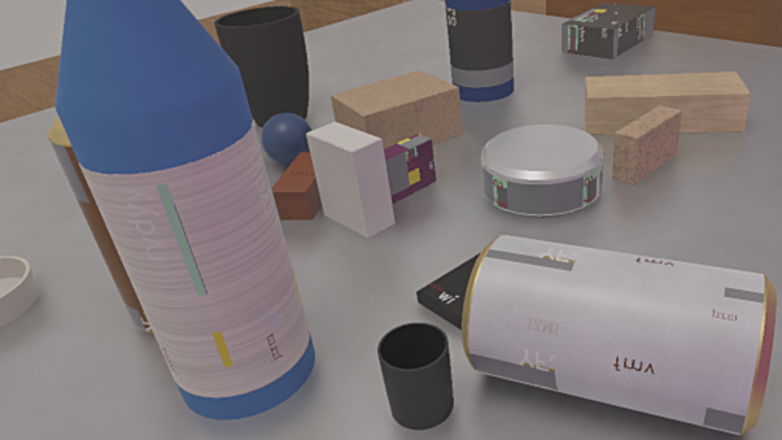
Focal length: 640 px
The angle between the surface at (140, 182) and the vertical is 0 degrees.
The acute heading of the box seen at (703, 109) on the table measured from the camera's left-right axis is 13 degrees.
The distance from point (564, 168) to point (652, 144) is 9 cm.
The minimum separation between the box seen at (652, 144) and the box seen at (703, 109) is 3 cm.
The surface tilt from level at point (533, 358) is 86 degrees.
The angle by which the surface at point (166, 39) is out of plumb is 26 degrees.
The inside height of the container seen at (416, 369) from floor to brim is 3 cm.
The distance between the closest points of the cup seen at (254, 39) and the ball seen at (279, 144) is 6 cm.
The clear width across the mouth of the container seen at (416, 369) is 3 cm.
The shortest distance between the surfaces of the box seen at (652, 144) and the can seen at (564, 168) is 1 cm.
